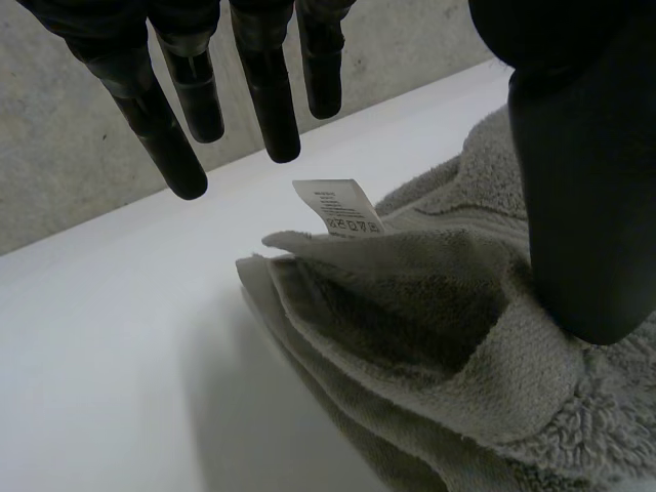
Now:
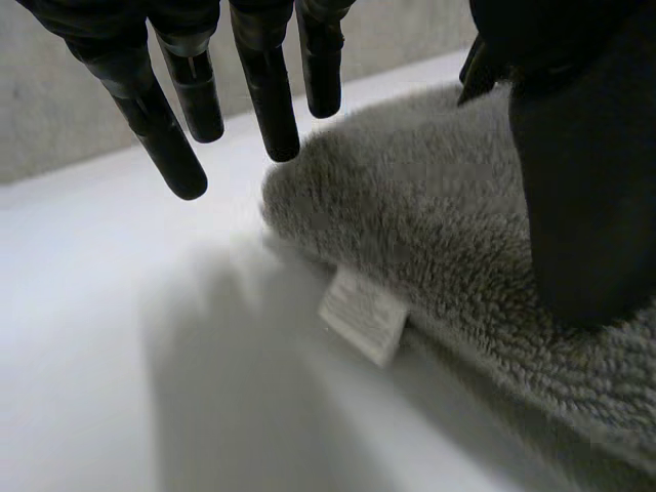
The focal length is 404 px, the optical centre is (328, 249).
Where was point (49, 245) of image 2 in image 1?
[151, 268]
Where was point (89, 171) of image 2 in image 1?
[167, 200]
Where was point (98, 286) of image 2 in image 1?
[204, 303]
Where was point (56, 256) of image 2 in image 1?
[160, 278]
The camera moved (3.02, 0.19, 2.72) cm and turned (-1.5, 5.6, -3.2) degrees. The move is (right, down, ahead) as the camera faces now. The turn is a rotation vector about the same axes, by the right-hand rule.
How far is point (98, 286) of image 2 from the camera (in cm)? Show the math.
Same point in image 1: (204, 303)
Lens distortion: small
With the camera's turn undone = (204, 303) rotated by (1.5, -5.6, 3.2) degrees = (157, 286)
Shift in x = 157 - 98 = 59 px
Pixels from centre = 157 - 328 = -171 px
Depth = (focal length · move right - pixels from centre · move ahead) / shift = (404 · 3.02 - (-171) · 2.72) / 59 = (1220.08 - (-465.12)) / 59 = 1685.2 / 59 = 28.6 cm
